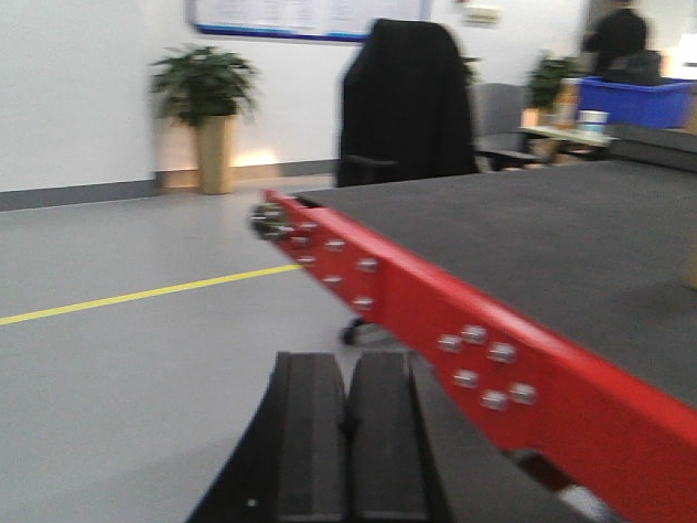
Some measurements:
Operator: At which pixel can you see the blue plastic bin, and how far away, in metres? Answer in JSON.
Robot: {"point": [640, 102], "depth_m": 1.8}
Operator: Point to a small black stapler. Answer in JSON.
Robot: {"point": null}
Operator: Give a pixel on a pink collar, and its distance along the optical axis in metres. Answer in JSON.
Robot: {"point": null, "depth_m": null}
